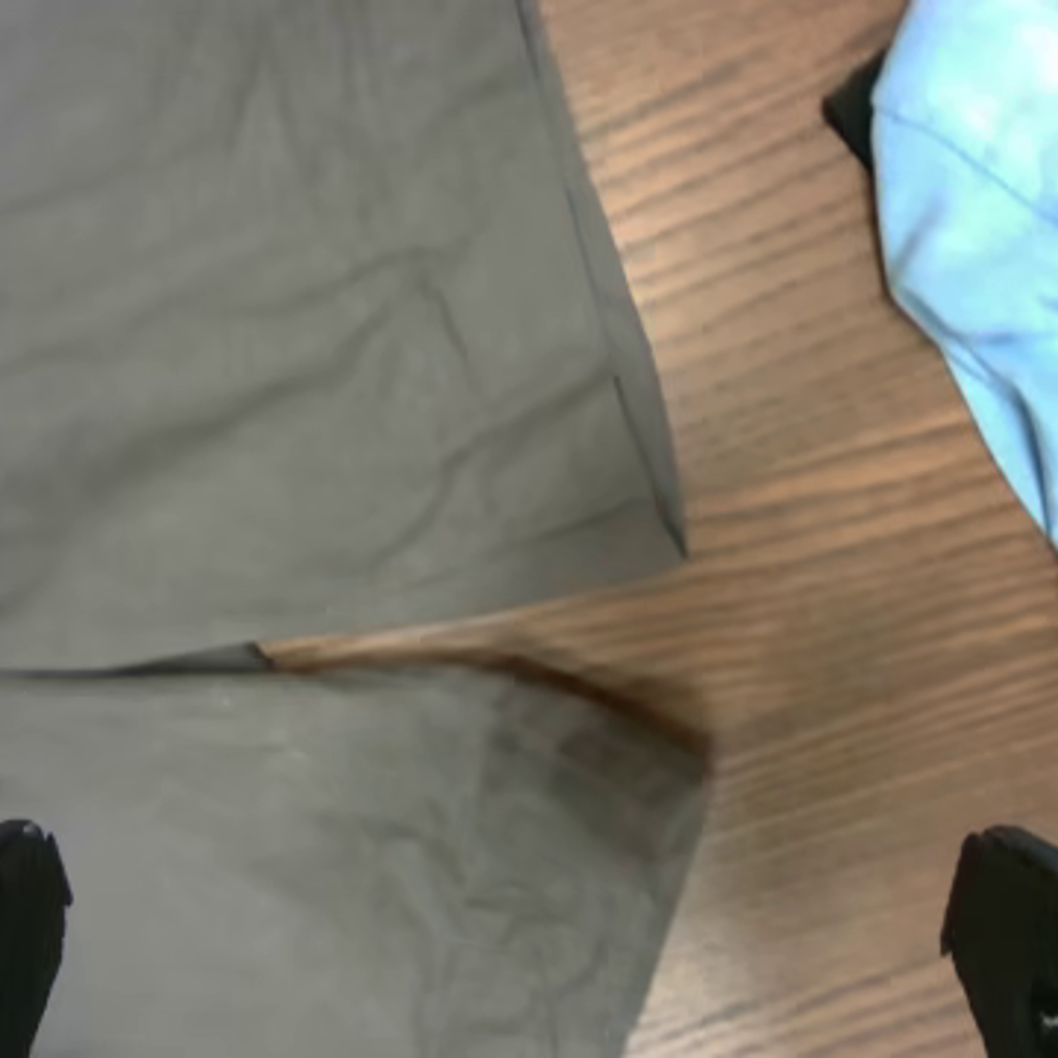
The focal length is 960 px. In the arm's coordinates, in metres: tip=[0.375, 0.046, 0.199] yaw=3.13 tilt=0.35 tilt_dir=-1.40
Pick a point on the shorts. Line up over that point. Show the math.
Shorts: at (107, 354)
Where the gripper would land: (552, 578)
Offset right in the image ≈ -0.146 m
Offset up in the image ≈ 0.070 m
Image right, in the arm's axes = (cos(yaw), sin(yaw)) = (cos(3.13), sin(3.13)) = (-1.000, 0.012)
Image up, in the arm's axes = (-sin(yaw), cos(yaw)) = (-0.012, -1.000)
Move = offset right · image right + offset up · image up = -0.146 · (-1.000, 0.012) + 0.070 · (-0.012, -1.000) = (0.145, -0.072) m
Target = tip + move = (0.375, 0.046) + (0.145, -0.072) = (0.520, -0.026) m
Length of the move = √(0.145² + (-0.072)²) = 0.162 m
Lined up to begin with (within 0.02 m)? 0.162 ≥ 0.02, so no
